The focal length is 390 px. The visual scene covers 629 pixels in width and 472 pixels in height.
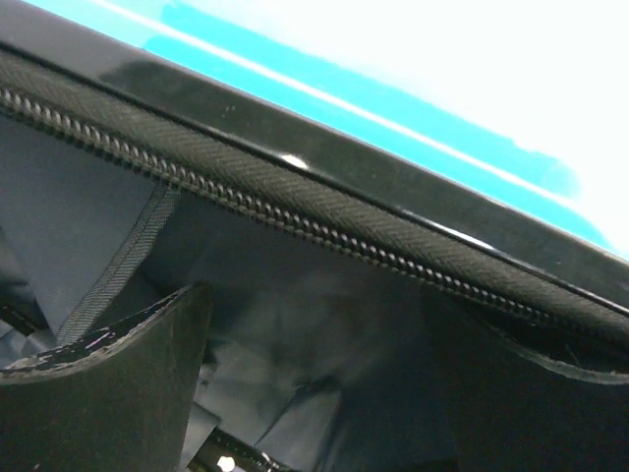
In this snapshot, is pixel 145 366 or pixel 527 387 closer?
pixel 527 387

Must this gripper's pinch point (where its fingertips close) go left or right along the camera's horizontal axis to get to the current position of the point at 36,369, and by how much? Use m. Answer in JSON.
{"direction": "left", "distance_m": 0.048}

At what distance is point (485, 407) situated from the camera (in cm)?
9.1

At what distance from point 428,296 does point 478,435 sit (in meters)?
0.051

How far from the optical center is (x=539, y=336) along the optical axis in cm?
8.7

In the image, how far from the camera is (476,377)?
0.096 meters

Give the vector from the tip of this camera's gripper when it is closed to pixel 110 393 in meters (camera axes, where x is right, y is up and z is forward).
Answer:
(-0.040, -0.012, -0.072)

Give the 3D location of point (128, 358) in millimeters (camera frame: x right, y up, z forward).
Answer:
(-42, -26, 85)

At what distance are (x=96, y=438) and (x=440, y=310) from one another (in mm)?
97

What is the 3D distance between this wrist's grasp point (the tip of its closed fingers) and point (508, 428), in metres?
0.083

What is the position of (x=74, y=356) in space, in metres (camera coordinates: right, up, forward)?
(-0.049, -0.023, 0.077)

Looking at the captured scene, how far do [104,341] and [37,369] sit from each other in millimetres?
19

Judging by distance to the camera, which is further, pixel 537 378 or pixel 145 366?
pixel 145 366

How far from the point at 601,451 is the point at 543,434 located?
0.011m

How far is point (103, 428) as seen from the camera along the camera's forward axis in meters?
0.075

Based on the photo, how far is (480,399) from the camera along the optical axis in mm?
94

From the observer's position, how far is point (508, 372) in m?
0.080

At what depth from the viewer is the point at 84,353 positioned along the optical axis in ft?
0.259

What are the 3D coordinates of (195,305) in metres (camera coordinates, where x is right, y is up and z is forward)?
(-0.041, -0.022, 0.129)

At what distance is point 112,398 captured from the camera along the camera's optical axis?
78mm

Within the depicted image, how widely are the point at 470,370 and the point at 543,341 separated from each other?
0.022m

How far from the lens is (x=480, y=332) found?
3.69 inches

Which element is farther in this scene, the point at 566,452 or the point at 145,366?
the point at 145,366
